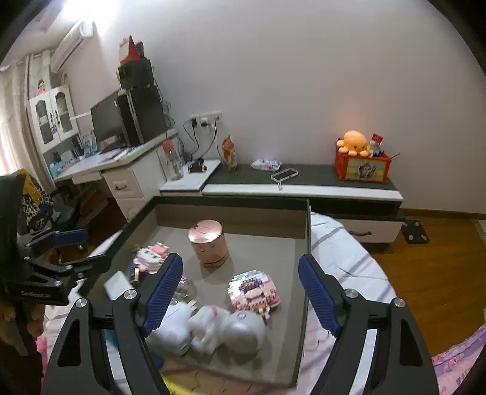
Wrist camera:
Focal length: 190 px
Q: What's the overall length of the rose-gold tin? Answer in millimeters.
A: 66 millimetres
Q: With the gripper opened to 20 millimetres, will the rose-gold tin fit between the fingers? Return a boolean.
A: false
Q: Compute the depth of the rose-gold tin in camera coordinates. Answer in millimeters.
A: 230 millimetres
